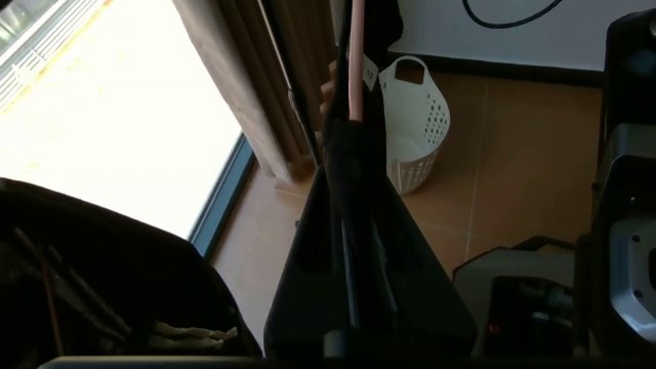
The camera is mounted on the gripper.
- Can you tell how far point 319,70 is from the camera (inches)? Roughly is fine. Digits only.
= 55
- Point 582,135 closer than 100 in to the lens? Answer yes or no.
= yes
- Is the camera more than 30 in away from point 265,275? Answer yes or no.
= yes
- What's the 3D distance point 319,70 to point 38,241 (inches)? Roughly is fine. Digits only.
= 48
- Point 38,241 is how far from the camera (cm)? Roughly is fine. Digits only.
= 33
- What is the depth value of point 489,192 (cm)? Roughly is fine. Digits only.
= 129
